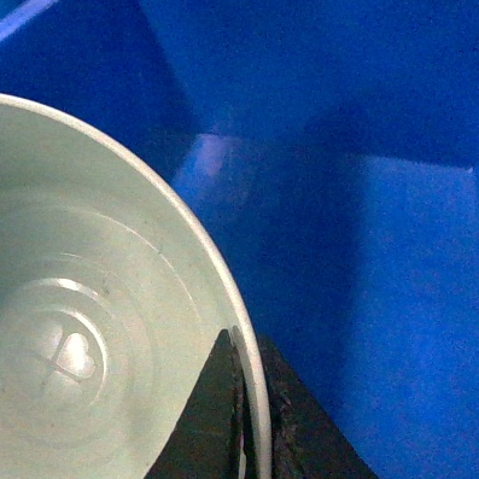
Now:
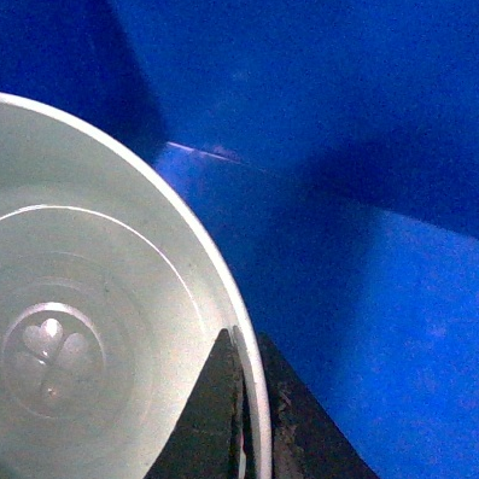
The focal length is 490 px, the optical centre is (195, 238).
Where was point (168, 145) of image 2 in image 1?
[198, 137]
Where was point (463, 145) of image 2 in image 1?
[413, 87]
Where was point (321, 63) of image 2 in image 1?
[308, 46]
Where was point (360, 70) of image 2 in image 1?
[335, 46]
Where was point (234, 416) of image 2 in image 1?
on the gripper
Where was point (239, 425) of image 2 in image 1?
on the gripper
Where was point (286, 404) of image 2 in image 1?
on the gripper
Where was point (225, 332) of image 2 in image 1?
on the gripper
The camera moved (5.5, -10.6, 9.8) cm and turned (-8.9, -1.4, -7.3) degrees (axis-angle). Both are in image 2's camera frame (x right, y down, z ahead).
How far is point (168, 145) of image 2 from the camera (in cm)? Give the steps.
Same point in image 1: (198, 137)
Lens distortion: small
Without the rotation = (198, 137) rotated by (8.9, 1.4, 7.3) degrees = (229, 56)
Shift in y = 56 - 145 = -89 px
Pixels from centre = 56 - 238 = -182 px
Depth = (focal length × move down - pixels from centre × move ahead) / shift = (490 × (-10.6) - (-182) × 9.8) / (-89) = (-5194 - (-1783.6)) / (-89) = -3410.4 / (-89) = 38.3 cm
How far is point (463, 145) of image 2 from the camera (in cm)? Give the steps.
Same point in image 1: (413, 87)
Lens distortion: small
Without the rotation = (413, 87) rotated by (8.9, 1.4, 7.3) degrees = (465, 29)
Shift in y = 29 - 145 = -116 px
Pixels from centre = 29 - 238 = -209 px
Depth = (focal length × move down - pixels from centre × move ahead) / shift = (490 × (-10.6) - (-209) × 9.8) / (-116) = (-5194 - (-2048.2)) / (-116) = -3145.8 / (-116) = 27.1 cm
